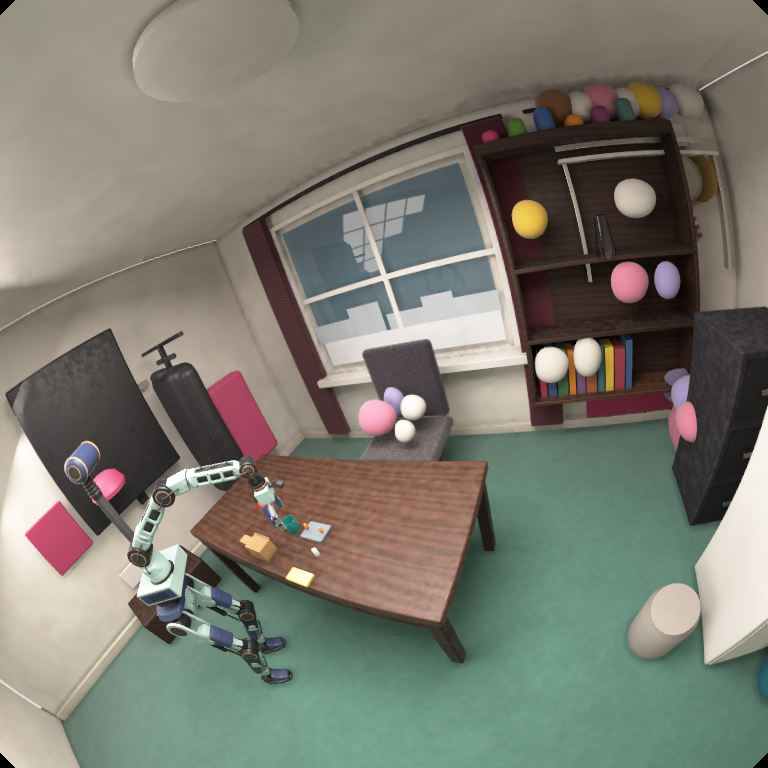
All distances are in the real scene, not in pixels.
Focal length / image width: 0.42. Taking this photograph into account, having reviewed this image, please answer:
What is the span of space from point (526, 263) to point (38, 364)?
366.2 cm

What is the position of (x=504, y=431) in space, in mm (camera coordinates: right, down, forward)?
(1105, 436, 2781)

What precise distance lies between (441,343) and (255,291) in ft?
6.706

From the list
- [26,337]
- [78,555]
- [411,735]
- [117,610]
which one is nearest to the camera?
[411,735]

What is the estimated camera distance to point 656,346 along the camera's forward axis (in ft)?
5.806

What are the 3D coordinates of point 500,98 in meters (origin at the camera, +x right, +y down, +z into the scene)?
(0.758, -1.857, 1.402)

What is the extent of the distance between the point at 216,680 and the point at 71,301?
9.933 ft

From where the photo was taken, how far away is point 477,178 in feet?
5.988

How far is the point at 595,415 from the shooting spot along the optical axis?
2292 millimetres

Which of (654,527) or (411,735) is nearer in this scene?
(411,735)

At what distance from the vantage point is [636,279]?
55.26 inches

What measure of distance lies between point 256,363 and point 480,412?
2.495 meters

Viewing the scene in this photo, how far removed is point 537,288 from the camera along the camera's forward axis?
1.985 metres

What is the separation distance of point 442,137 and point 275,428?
3415mm

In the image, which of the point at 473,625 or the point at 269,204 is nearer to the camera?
the point at 473,625

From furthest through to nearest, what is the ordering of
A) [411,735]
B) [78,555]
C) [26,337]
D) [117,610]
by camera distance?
[117,610], [78,555], [26,337], [411,735]

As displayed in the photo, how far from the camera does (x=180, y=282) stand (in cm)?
265.4

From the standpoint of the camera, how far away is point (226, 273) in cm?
316.7

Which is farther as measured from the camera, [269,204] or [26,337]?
[269,204]

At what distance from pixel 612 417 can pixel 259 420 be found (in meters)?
3.381

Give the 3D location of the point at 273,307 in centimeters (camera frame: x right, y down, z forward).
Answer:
(-109.3, -75.7, 298.7)

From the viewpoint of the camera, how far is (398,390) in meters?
2.283

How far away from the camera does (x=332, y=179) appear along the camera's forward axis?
7.143ft
